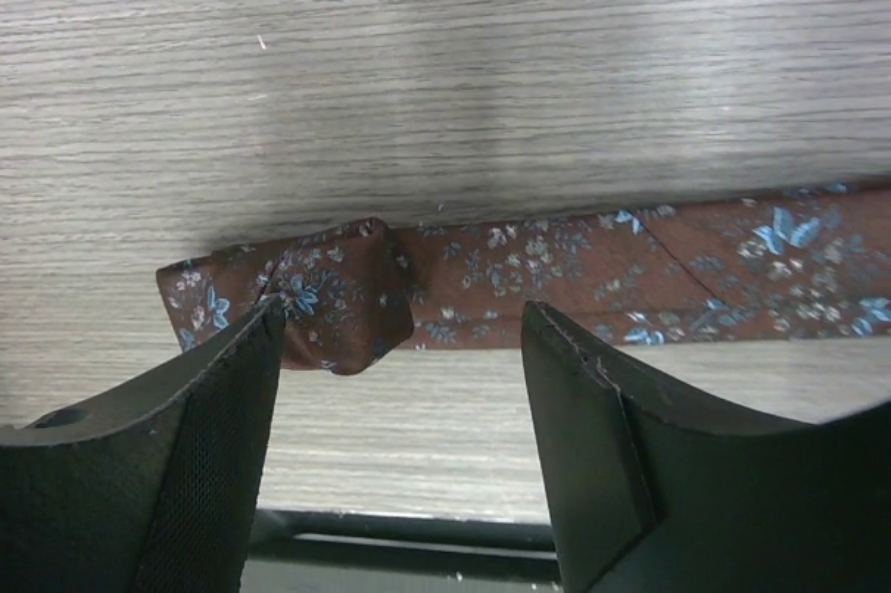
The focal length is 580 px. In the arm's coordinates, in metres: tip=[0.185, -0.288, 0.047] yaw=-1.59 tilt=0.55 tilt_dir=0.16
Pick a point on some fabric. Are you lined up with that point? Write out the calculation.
Fabric: at (784, 265)
Spot straight below the gripper: (414, 289)
Error right in the image: about 0.100 m
Error up in the image: about 0.011 m
Image right, in the arm's axes = (cos(yaw), sin(yaw)) = (cos(-1.59), sin(-1.59)) = (-0.019, -1.000)
Image up, in the arm's axes = (-sin(yaw), cos(yaw)) = (1.000, -0.019)
Move = error right * image right + error up * image up = 0.100 * (-0.019, -1.000) + 0.011 * (1.000, -0.019) = (0.009, -0.100) m
Goal = tip + move = (0.185, -0.288) + (0.009, -0.100) = (0.194, -0.388) m
Distance to move = sqrt(0.009^2 + (-0.100)^2) = 0.100 m
Lined up (within 0.02 m)? 0.100 >= 0.02, so no
